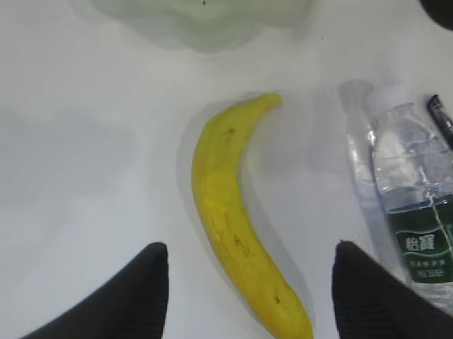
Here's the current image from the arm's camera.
Query: Which edge should a side-to-side scan start from, left or right, if the bottle at column 427, row 221 is meant to come ahead of the banana at column 237, row 229?
Result: right
Query: In the camera's image, would moving the banana at column 237, row 229 straight to the right head it toward the bottle at column 427, row 221?
Result: yes
